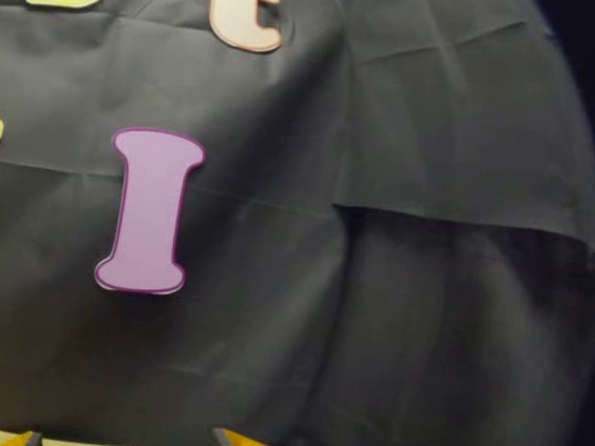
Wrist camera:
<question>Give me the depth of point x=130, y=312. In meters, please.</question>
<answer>0.685 meters.</answer>
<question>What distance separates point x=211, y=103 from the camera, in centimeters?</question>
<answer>76.4 centimeters.</answer>
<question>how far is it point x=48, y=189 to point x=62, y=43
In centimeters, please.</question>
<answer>34.0 centimeters.</answer>
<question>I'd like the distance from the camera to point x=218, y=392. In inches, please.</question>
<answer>30.4 inches.</answer>
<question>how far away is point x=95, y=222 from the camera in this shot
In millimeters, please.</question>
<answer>647 millimeters.</answer>
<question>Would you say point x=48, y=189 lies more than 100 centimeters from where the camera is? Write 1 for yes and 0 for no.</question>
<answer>0</answer>
